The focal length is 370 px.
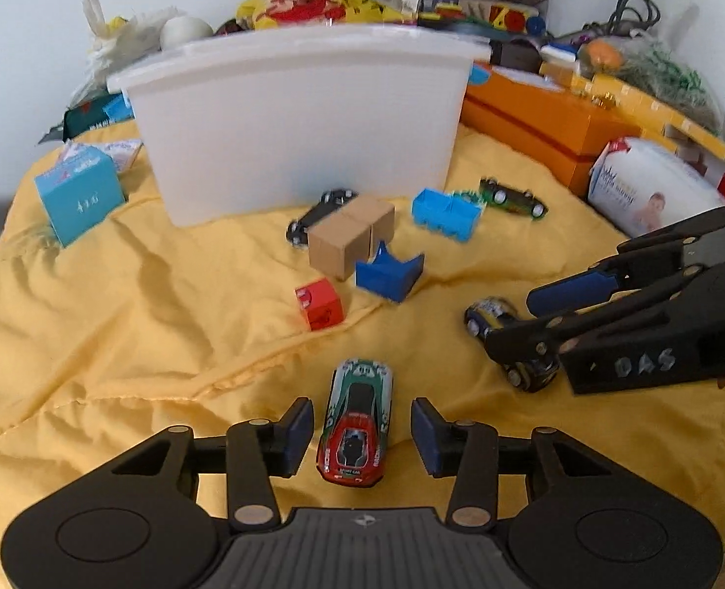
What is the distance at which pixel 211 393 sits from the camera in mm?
165

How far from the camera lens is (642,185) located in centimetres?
27.2

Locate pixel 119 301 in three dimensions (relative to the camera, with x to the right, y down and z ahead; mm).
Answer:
(-158, 2, 201)

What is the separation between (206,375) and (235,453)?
0.321ft

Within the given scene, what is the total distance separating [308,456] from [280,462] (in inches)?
2.19

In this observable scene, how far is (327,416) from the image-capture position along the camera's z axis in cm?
15.4

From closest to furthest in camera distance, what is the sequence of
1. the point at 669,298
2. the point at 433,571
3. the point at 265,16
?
1. the point at 433,571
2. the point at 669,298
3. the point at 265,16

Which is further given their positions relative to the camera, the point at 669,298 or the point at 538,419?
the point at 538,419

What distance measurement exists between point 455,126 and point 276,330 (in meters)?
0.20

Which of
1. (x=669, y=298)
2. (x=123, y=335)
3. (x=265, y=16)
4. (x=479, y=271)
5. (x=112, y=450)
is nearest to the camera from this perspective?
(x=669, y=298)

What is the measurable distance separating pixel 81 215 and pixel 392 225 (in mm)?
282

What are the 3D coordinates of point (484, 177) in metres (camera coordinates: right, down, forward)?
(0.116, -0.114, 0.327)

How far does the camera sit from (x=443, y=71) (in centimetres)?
22.0

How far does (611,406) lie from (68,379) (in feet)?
1.02

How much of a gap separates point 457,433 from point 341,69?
0.721 ft

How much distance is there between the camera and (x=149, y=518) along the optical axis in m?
0.05

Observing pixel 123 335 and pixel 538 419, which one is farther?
pixel 123 335

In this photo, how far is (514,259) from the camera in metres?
0.25

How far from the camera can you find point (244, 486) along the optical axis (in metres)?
0.07

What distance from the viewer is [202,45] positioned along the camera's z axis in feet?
0.94

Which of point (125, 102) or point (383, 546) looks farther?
point (125, 102)

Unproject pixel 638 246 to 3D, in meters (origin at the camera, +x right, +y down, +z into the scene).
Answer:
(0.144, -0.028, 0.152)

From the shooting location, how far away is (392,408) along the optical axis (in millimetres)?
167
